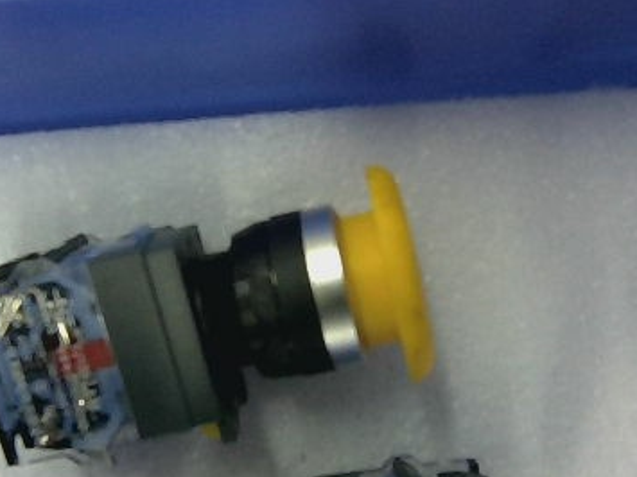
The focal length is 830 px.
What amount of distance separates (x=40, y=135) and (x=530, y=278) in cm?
10.4

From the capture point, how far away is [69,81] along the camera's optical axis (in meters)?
0.151

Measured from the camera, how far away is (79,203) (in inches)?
6.61

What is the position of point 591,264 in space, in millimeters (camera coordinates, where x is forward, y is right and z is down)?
(173, 55, 5)

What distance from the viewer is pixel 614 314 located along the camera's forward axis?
17.4 cm

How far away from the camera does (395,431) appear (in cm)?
17.4

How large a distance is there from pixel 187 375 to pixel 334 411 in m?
0.045

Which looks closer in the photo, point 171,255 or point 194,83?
point 171,255

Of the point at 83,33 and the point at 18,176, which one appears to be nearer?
the point at 83,33

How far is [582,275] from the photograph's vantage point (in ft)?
0.569

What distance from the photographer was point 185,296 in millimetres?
137

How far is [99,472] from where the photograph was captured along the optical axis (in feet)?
0.560

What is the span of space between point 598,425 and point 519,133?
0.062m

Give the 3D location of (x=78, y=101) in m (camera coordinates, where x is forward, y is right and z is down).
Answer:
(0.159, -0.046, -0.026)

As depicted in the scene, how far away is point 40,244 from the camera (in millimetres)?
168

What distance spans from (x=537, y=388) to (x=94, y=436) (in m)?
0.091

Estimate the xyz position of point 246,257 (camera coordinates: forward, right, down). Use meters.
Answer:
(0.141, -0.012, 0.003)

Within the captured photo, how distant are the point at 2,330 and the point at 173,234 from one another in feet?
0.111

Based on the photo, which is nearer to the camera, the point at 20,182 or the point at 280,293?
the point at 280,293

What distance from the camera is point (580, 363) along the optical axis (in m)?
0.174

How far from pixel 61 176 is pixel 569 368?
4.38 inches
